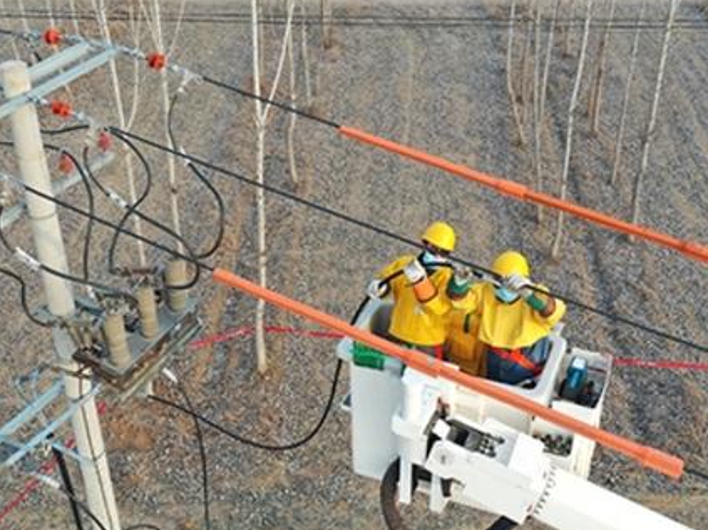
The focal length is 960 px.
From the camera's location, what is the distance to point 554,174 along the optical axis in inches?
735

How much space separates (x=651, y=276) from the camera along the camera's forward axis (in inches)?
618

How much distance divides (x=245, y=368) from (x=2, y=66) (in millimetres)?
8643

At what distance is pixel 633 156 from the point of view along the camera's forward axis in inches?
752

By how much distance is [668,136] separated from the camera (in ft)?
64.6

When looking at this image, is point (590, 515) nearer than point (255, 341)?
Yes

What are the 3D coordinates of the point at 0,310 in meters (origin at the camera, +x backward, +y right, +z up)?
(-14.72, -5.48, -0.70)

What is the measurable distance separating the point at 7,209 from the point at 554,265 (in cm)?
1110

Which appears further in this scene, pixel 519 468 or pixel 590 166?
pixel 590 166

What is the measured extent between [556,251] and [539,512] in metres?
10.5

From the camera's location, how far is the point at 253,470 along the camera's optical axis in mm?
12252

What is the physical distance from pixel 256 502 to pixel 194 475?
97 cm

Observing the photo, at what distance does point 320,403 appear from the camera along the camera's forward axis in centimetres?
1324

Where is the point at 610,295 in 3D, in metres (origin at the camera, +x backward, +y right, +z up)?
(-15.35, 4.03, -0.47)

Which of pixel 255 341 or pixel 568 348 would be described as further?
pixel 255 341

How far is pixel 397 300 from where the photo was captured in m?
7.30

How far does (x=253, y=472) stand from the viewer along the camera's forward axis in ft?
40.1

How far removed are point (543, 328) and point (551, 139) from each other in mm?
13427

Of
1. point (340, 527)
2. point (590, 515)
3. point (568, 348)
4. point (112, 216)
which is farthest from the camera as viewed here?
point (112, 216)

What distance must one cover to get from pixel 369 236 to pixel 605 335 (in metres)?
4.36

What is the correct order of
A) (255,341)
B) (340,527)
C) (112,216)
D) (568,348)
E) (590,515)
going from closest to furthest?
(590,515), (568,348), (340,527), (255,341), (112,216)

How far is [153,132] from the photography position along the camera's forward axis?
65.1 ft

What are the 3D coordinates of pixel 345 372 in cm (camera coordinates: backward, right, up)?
(-1352, -12, -150)
